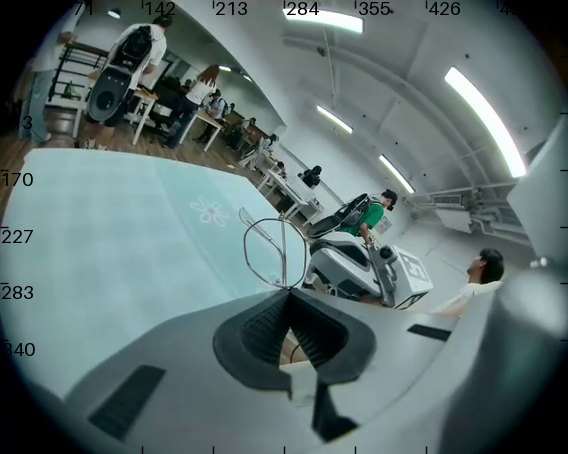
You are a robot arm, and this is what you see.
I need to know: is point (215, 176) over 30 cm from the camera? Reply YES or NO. YES.
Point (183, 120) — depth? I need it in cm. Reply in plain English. 138 cm, roughly.
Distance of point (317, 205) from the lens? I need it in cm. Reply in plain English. I'd say 367 cm.
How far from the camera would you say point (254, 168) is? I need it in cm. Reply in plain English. I'd say 388 cm.
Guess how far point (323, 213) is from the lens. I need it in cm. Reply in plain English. Its depth is about 388 cm.
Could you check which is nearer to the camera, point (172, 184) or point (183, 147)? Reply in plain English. Point (172, 184) is closer.
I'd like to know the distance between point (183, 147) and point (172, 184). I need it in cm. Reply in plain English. Approximately 262 cm.
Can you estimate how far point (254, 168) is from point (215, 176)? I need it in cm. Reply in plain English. Roughly 360 cm in a straight line.
